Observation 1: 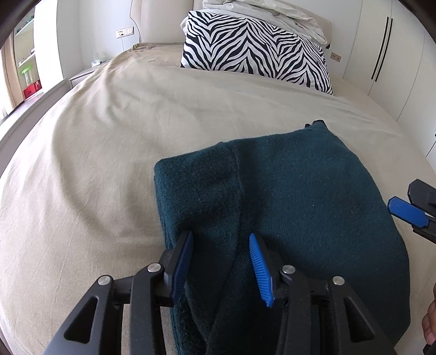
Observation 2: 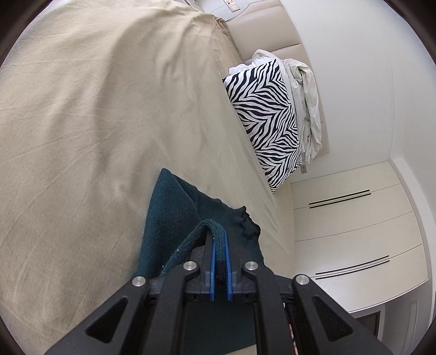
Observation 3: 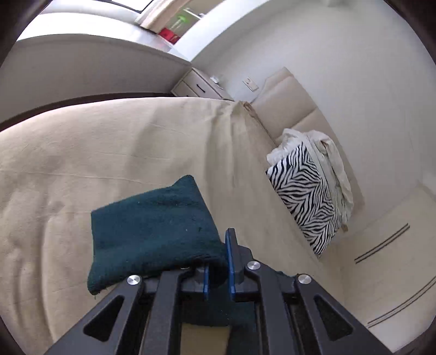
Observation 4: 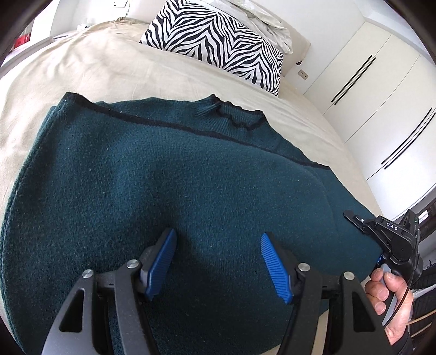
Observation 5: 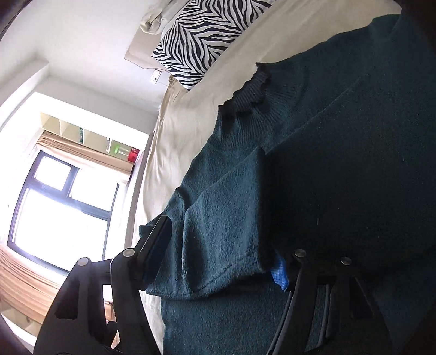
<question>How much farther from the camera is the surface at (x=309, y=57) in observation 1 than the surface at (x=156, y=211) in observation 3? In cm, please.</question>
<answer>40</answer>
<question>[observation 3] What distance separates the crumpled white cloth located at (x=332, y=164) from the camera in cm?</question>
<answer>81</answer>
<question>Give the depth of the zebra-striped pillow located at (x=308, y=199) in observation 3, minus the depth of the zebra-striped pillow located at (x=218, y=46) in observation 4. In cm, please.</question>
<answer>29</answer>
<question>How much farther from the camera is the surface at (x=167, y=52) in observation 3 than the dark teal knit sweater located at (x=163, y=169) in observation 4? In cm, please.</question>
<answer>85</answer>
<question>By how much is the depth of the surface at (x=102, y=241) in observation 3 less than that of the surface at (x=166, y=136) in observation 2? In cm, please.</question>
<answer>14</answer>
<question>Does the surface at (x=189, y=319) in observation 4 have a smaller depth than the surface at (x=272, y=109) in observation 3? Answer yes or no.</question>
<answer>yes</answer>
